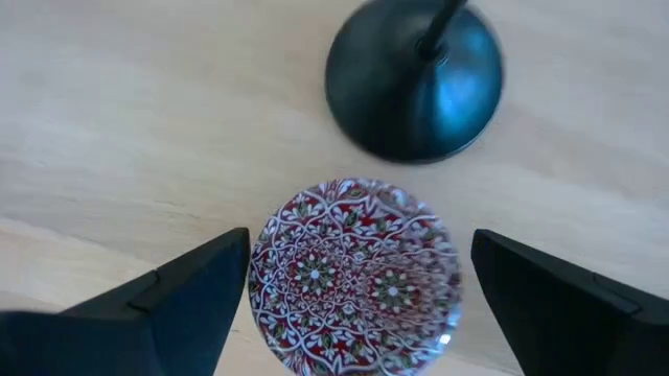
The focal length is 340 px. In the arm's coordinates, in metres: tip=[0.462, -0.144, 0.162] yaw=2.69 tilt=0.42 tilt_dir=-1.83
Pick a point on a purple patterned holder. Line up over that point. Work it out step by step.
Purple patterned holder: pixel (355, 282)
Where the gripper would land: (365, 245)
Gap right in the picture: about -0.002 m
Gap up in the picture: about -0.009 m
Picture right, in the arm's axes = (cos(yaw), sin(yaw)) = (cos(2.69), sin(2.69)) = (-0.900, 0.436)
Picture up, in the arm's axes = (-sin(yaw), cos(yaw)) = (-0.436, -0.900)
Move = gap right * picture right + gap up * picture up = -0.002 * (-0.900, 0.436) + (-0.009) * (-0.436, -0.900) = (0.006, 0.007) m
New position = tip + move = (0.462, -0.144) + (0.006, 0.007) = (0.468, -0.137) m
Distance to move = sqrt(0.006^2 + 0.007^2) = 0.009 m
Lined up before moving (within 0.02 m)? 0.009 < 0.02, so yes
